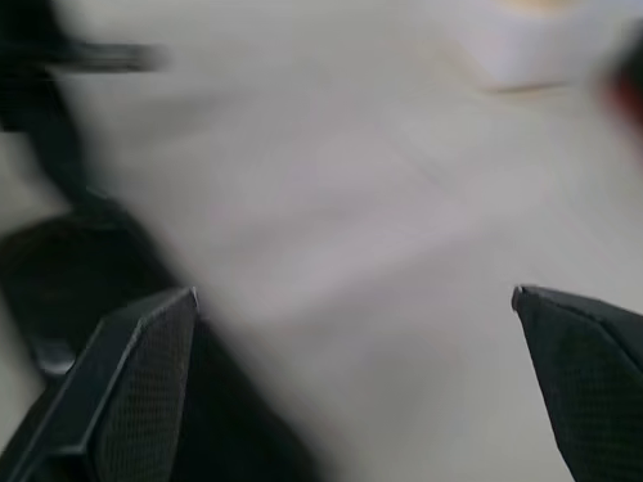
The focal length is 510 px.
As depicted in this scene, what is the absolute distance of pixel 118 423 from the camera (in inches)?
2.39

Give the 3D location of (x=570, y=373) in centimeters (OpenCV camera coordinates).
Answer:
(4.0, 2.1, 8.3)

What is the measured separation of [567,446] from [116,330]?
0.073 m

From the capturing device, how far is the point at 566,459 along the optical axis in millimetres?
84

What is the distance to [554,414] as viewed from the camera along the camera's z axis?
8.8 cm

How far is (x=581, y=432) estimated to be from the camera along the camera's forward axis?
3.12 inches

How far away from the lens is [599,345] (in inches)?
2.97

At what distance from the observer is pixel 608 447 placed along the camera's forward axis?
0.072m

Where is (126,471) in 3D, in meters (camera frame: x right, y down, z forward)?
(-0.025, 0.030, 0.062)

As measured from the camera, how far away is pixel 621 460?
70mm

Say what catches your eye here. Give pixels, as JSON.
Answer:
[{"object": "case", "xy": [75, 280]}]

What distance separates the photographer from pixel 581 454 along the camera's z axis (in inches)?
3.11
